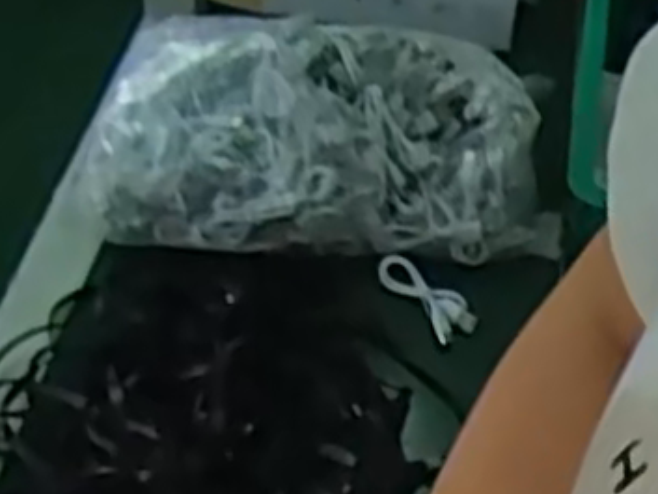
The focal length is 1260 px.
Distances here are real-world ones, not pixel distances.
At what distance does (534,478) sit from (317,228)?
414 millimetres

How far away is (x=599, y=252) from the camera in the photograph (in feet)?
1.363

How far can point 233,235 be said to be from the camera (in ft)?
2.621

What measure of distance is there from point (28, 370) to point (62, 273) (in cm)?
8.6

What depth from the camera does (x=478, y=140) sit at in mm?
828

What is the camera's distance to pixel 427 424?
2.397 feet

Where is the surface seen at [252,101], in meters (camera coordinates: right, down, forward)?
(-0.049, -0.093, 0.811)

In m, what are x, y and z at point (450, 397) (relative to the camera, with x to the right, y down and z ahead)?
(0.072, 0.090, 0.752)

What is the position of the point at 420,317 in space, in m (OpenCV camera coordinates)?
(0.058, 0.045, 0.798)

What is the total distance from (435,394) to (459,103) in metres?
0.221

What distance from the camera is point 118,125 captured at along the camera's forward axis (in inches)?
32.79

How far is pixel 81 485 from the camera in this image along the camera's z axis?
0.652 metres

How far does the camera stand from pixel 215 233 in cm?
80.1

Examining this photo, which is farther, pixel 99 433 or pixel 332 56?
pixel 332 56

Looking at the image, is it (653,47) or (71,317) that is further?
(71,317)

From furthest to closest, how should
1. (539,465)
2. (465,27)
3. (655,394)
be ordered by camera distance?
(465,27)
(539,465)
(655,394)

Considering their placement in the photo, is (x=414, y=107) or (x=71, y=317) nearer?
(x=71, y=317)

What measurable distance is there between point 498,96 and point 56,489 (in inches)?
15.45

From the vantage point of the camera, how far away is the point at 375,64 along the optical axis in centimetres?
87.1

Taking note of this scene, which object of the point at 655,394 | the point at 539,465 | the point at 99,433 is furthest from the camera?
the point at 99,433

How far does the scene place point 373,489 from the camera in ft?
2.305

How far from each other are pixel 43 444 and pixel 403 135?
315 millimetres

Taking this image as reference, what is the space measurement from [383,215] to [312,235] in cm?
4.7
